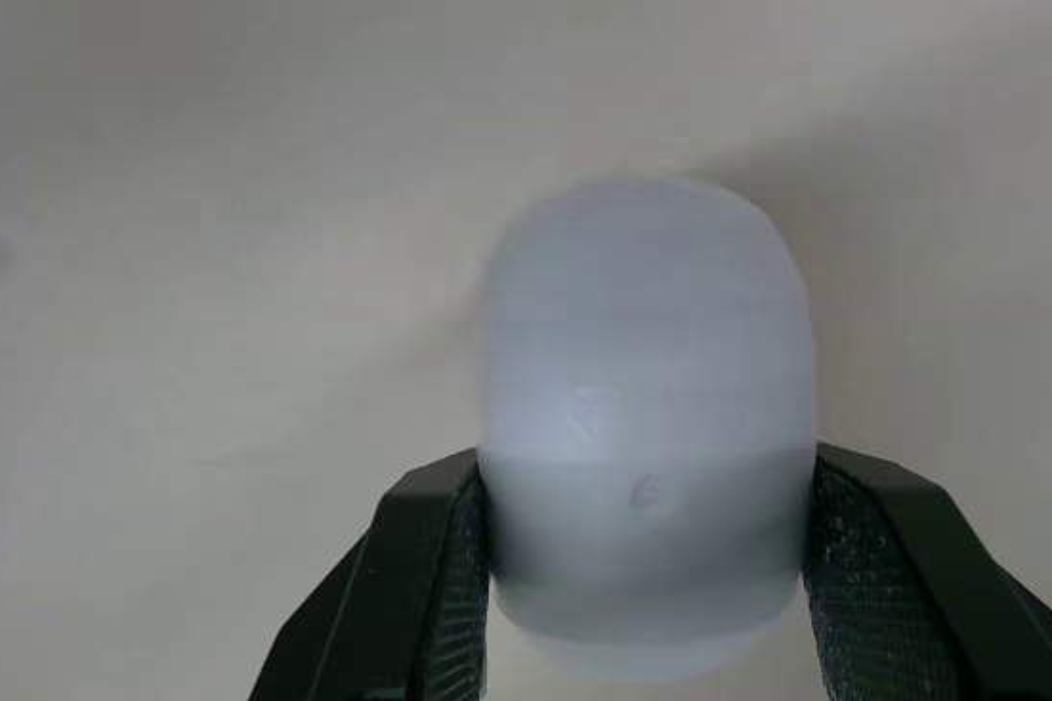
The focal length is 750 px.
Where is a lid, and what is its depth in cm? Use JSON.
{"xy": [646, 384], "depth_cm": 7.8}
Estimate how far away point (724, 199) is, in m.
0.091
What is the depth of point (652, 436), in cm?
7.8
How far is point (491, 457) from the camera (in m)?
0.086
